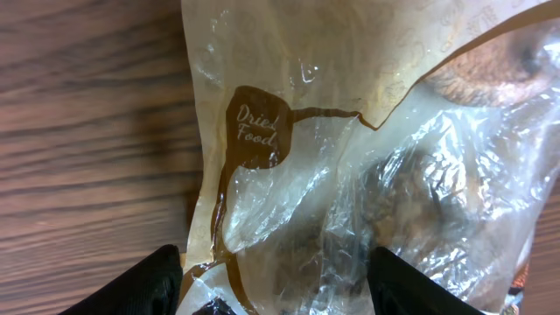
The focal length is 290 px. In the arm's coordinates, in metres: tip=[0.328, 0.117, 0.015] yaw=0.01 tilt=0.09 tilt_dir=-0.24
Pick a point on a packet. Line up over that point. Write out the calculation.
Packet: pixel (346, 173)
Going straight down, the gripper lands at: (275, 245)
Gap right in the image ≈ 0.025 m
Gap up in the image ≈ 0.025 m
Image right, in the arm's axes = (cos(yaw), sin(yaw)) = (cos(0.01), sin(0.01)) = (1.000, 0.010)
Image up, in the arm's axes = (-sin(yaw), cos(yaw)) = (-0.010, 1.000)
Move = gap right × image right + gap up × image up = 0.025 × (1.000, 0.010) + 0.025 × (-0.010, 1.000) = (0.025, 0.025) m
New position = tip + move = (0.328, 0.117) + (0.025, 0.025) = (0.353, 0.142) m
Distance to move = √(0.025² + 0.025²) = 0.035 m
Lined up already (within 0.02 m)? 0.035 ≥ 0.02, so no
